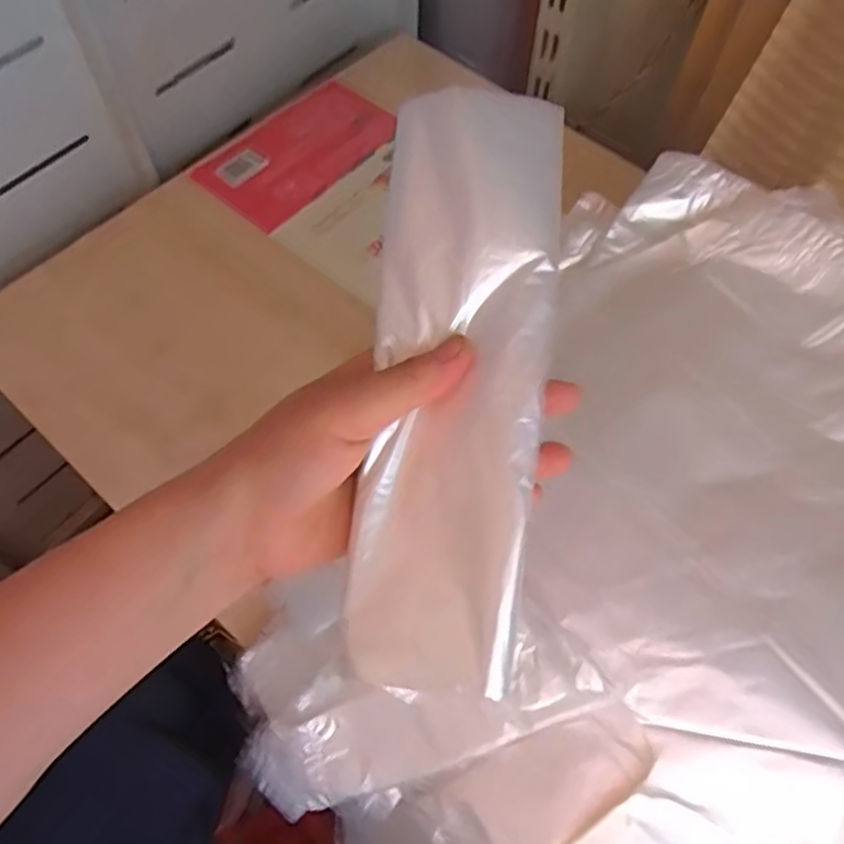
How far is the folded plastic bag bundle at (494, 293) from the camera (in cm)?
27.2
